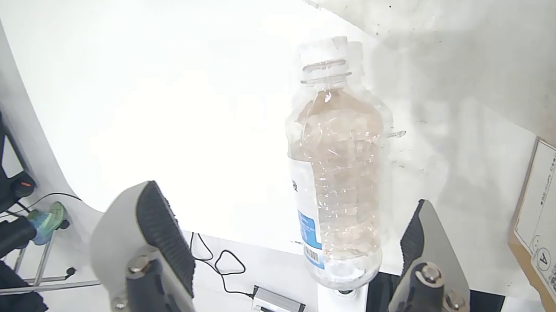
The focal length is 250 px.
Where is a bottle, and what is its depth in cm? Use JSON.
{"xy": [336, 128], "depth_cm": 15.3}
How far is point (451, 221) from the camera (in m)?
0.21
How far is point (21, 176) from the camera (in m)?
1.50
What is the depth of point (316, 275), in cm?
20.4
